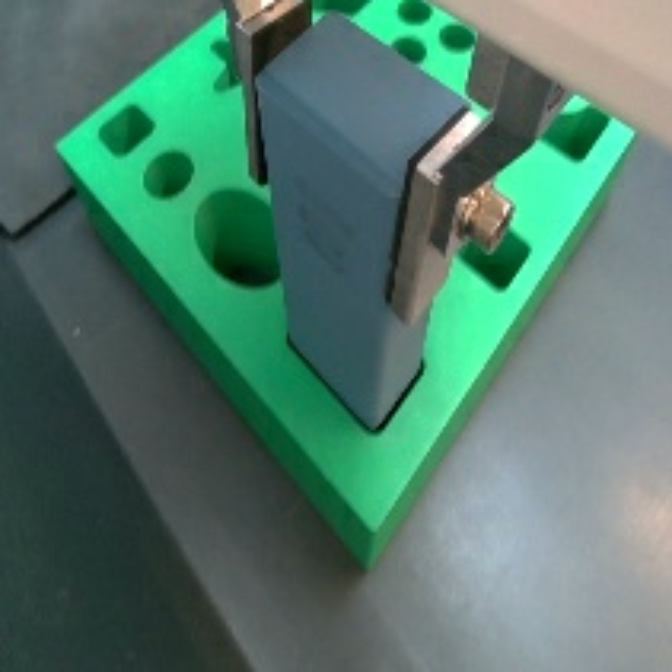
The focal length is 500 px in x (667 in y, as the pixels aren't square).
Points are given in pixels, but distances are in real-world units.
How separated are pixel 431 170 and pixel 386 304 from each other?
0.131 ft

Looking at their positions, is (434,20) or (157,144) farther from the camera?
(434,20)

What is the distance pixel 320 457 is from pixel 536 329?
5.73 inches

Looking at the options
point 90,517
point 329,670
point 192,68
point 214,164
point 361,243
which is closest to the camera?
point 361,243

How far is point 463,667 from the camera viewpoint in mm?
211

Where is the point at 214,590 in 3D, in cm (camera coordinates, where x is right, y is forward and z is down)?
(-5.4, 22.2, 8.6)

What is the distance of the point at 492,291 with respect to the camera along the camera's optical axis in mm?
225

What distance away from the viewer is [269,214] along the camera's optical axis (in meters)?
0.253

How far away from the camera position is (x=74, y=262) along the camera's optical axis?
29.7cm

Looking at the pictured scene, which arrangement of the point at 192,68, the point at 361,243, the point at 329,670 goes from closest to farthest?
the point at 361,243 → the point at 329,670 → the point at 192,68

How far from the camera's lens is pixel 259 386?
20.7 centimetres

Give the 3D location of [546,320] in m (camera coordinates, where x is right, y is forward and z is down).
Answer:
(0.115, 0.278, -0.007)

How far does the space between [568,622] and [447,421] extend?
87 millimetres

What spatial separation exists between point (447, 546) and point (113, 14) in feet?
1.045

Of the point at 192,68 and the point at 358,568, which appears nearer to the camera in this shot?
the point at 358,568

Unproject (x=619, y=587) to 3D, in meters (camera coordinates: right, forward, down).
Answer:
(0.123, 0.224, 0.082)

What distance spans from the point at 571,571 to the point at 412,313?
0.148m

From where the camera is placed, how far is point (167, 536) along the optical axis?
0.229 meters

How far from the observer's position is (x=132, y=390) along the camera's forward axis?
26.2cm

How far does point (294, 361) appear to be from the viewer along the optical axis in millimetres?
211

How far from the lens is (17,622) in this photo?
0.408 feet

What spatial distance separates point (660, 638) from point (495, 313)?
0.122m

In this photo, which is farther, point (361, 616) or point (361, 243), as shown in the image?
point (361, 616)
